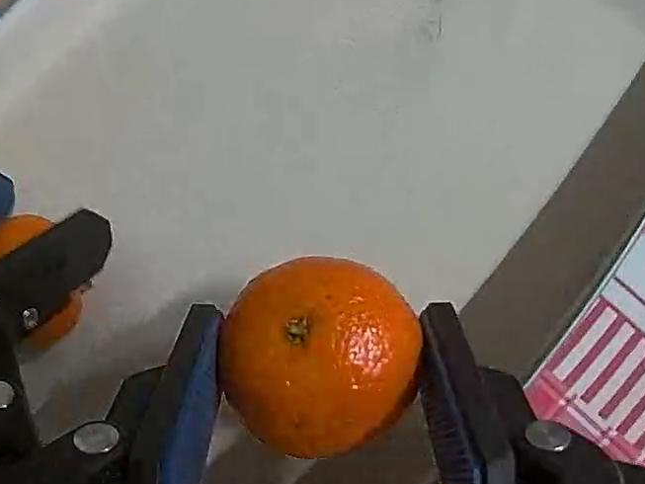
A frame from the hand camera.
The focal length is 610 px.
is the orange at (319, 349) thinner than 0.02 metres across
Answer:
no
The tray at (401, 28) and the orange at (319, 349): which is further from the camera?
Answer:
the tray
